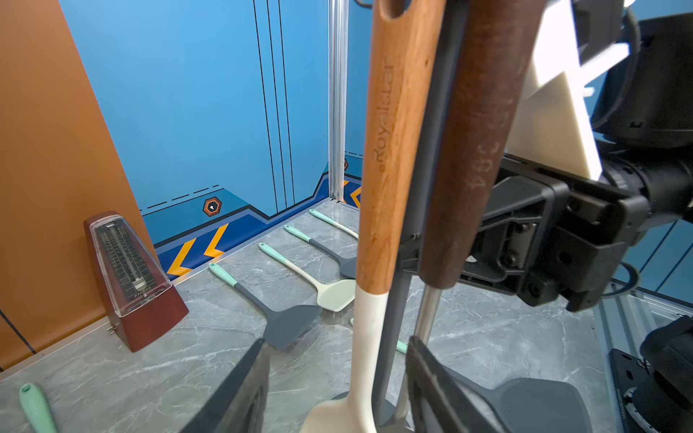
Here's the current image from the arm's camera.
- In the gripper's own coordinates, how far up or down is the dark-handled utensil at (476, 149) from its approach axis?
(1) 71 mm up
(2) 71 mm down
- (1)
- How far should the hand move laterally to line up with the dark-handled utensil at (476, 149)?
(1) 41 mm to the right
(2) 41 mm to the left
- (1)
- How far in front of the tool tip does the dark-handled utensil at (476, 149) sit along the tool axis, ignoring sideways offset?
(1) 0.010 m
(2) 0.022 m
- (1)
